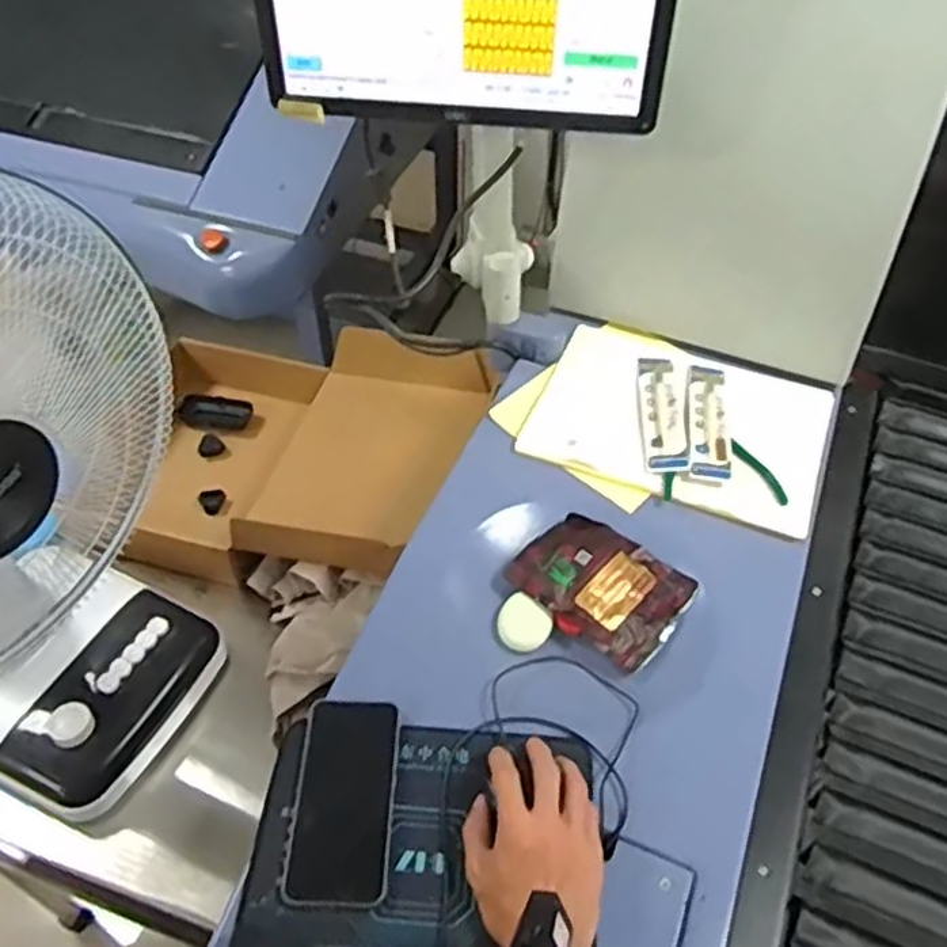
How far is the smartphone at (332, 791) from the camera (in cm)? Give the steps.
Edge pixels: (348, 702), (331, 906)
Real size across the line of sight: about 16.1 cm
Size in pixels = sqrt((348 - 331)^2 + (906 - 702)^2) = 205 px
Focal length: about 850 px
Distance from the camera = focal length * real size / size in pixels = 850 * 16.1 / 205 = 66.8 cm
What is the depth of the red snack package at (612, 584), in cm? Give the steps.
Edge pixels: (528, 543), (671, 635)
Real size across the line of sight: about 16.5 cm
Size in pixels = sqrt((671 - 528)^2 + (635 - 543)^2) = 170 px
Distance from the camera = focal length * real size / size in pixels = 850 * 16.5 / 170 = 82.5 cm
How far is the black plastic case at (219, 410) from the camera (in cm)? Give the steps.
Edge pixels: (176, 409), (252, 417)
Real size across the line of sight: about 12.2 cm
Size in pixels = sqrt((252 - 176)^2 + (417 - 409)^2) = 76 px
Distance from the camera = focal length * real size / size in pixels = 850 * 12.2 / 76 = 136.4 cm
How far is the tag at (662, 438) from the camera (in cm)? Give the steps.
Edge pixels: (660, 358), (666, 500)
Real size across the line of sight: about 16.0 cm
Size in pixels = sqrt((666 - 660)^2 + (500 - 358)^2) = 142 px
Distance from the camera = focal length * real size / size in pixels = 850 * 16.0 / 142 = 95.8 cm
